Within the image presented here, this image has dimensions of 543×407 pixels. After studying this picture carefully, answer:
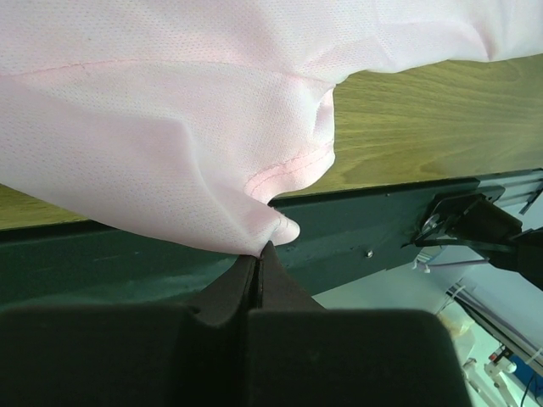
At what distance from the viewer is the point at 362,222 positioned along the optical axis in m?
0.31

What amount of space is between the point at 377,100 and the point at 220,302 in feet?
0.62

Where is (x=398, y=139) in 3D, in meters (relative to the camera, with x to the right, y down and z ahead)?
(0.099, -0.054, 0.263)

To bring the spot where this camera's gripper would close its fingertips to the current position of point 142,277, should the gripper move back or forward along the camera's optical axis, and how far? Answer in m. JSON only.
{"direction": "forward", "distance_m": 0.050}

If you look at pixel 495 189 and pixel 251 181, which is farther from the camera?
pixel 495 189

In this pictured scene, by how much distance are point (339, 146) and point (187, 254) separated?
12.4cm

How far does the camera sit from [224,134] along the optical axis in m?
0.16

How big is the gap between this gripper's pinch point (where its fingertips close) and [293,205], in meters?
0.10

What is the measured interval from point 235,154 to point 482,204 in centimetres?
37.0

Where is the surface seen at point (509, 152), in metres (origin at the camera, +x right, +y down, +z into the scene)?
(0.305, -0.072, 0.424)

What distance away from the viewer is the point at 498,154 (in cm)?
40.8

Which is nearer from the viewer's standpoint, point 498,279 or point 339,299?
point 339,299

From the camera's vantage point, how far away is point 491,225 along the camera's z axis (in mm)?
395

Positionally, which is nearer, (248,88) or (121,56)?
(121,56)

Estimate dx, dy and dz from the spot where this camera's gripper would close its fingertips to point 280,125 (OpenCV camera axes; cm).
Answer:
(1.0, -6.1, 2.2)

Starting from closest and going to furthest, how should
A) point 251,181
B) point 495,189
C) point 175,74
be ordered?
point 175,74, point 251,181, point 495,189

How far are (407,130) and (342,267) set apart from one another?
153 millimetres

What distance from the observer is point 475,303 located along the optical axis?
714mm

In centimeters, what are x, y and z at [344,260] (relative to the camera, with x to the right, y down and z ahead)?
(7.1, 5.4, 33.8)

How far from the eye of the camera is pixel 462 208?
1.360ft

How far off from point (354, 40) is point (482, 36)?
121mm

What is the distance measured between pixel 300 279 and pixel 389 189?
11.8 centimetres

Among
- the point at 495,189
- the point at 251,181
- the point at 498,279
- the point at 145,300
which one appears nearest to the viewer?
the point at 251,181

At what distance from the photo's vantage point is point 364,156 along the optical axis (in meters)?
0.25

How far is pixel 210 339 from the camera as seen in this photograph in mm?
45

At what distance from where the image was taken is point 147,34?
12.2cm

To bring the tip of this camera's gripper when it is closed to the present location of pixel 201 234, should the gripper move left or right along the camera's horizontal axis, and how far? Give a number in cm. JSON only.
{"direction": "left", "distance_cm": 2.5}
